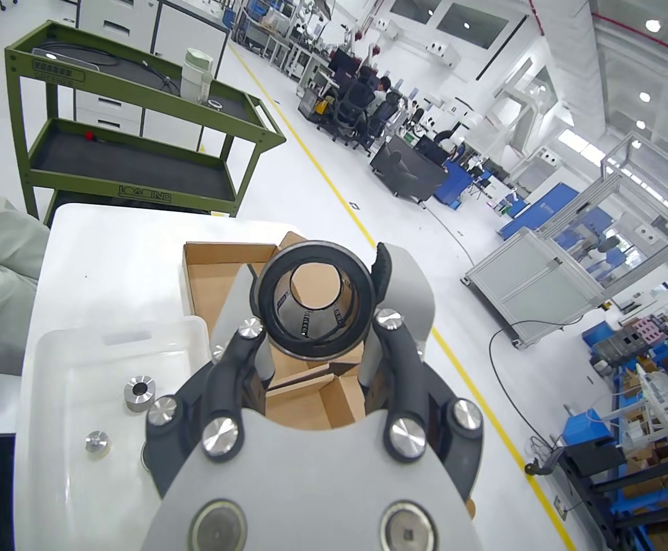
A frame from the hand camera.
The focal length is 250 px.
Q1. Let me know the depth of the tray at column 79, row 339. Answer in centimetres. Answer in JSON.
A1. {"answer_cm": 31}

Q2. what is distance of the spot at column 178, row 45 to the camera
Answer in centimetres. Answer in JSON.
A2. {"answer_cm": 127}

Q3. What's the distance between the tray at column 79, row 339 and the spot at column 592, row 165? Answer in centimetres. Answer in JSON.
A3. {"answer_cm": 970}

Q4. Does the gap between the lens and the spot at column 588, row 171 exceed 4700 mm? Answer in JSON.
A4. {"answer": true}

